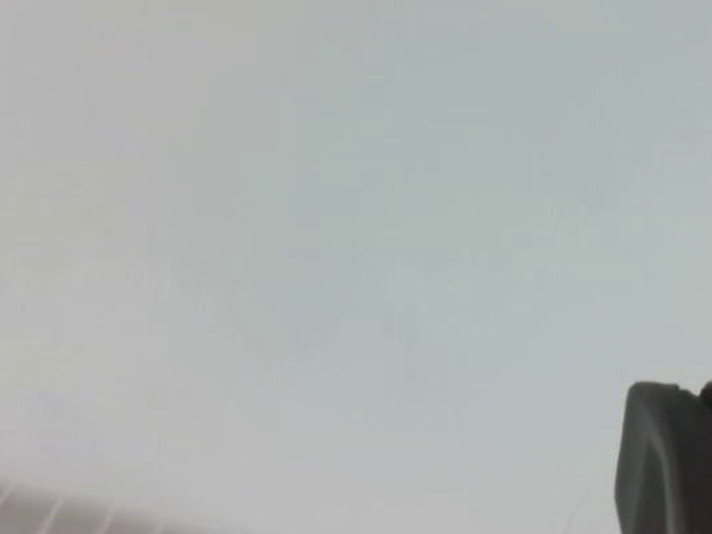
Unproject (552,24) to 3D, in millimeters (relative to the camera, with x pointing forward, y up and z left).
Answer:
(600, 178, -144)

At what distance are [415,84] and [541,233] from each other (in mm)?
162

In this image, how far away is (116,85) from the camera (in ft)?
2.036

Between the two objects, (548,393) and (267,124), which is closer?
(267,124)

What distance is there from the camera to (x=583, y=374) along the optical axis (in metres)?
0.721

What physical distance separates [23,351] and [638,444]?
27.91 inches

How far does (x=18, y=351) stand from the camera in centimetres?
73.2

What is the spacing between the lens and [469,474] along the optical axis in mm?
792

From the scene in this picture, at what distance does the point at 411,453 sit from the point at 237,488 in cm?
17.3

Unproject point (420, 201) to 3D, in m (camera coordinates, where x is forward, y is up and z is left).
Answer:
(0.655, 0.053, -0.052)

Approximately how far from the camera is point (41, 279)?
0.697 m

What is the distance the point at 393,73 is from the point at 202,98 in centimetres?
14.6

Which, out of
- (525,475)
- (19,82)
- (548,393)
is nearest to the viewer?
(19,82)

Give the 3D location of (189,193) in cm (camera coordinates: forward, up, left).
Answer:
(65.8, 5.9, 13.4)

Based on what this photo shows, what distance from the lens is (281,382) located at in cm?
74.6

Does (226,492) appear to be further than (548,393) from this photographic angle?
Yes

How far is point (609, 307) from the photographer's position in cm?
69.2

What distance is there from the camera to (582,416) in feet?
2.445

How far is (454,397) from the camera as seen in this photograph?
74.6 cm

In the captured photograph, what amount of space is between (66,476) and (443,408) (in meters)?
0.363

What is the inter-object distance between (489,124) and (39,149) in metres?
0.348

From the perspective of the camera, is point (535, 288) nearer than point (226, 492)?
Yes

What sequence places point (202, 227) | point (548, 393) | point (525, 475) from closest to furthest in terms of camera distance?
point (202, 227) → point (548, 393) → point (525, 475)
